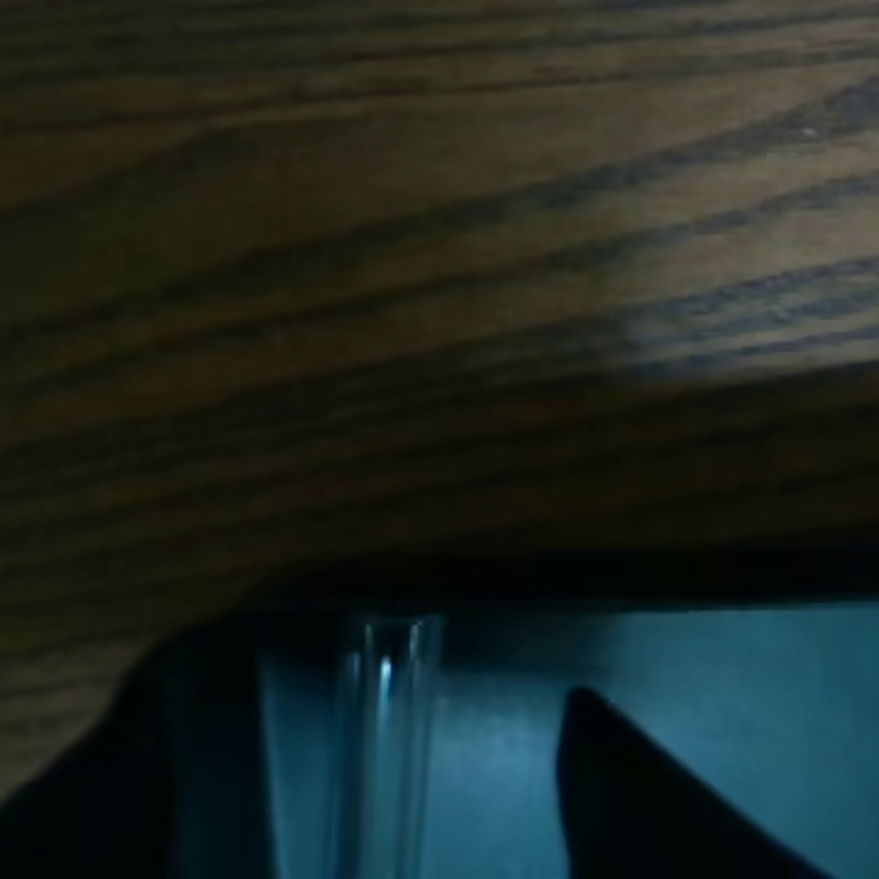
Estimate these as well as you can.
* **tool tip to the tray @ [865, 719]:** 9.3 centimetres
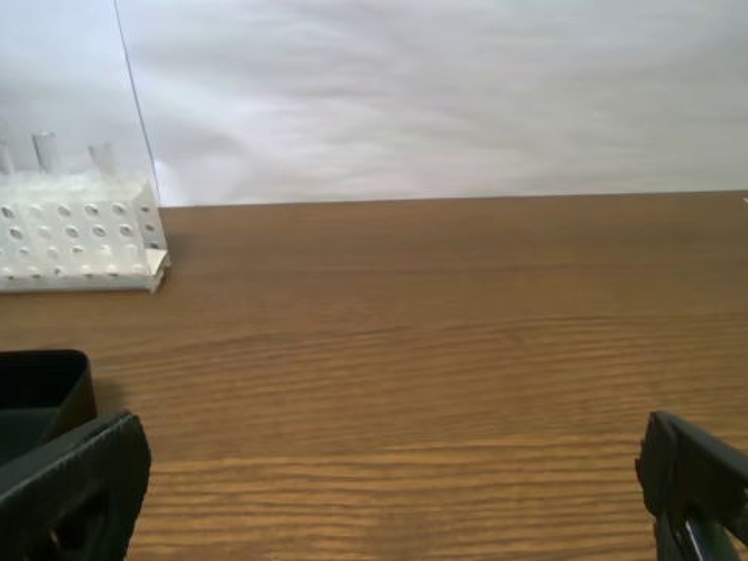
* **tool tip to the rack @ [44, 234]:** 44.0 centimetres
